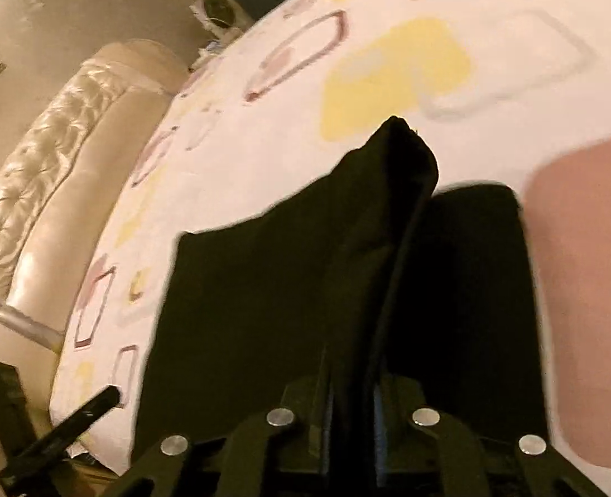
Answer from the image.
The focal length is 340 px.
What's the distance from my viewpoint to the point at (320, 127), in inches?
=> The point at (320, 127) sits about 14.8 in away.
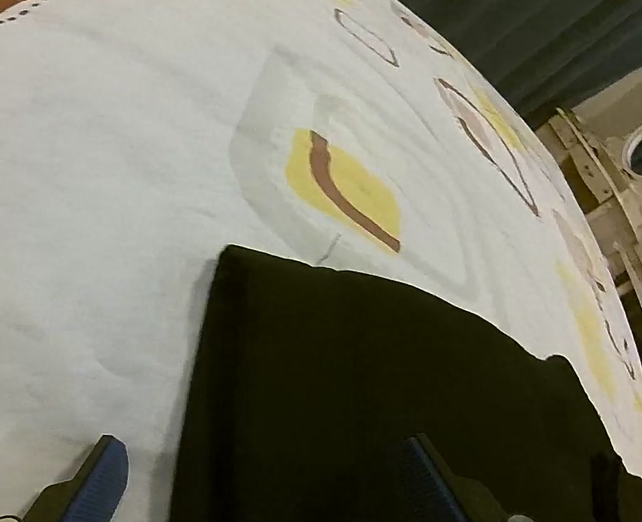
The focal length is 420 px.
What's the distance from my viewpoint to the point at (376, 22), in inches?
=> The point at (376, 22) sits about 26.6 in away.
